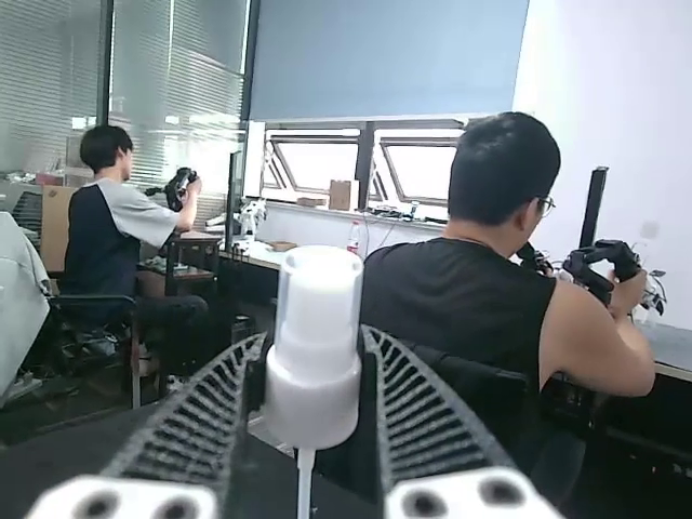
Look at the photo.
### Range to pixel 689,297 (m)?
1.724

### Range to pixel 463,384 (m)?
0.706

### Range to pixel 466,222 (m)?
0.823

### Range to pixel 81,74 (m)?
2.663

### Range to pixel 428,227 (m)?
2.399

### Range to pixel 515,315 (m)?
0.743

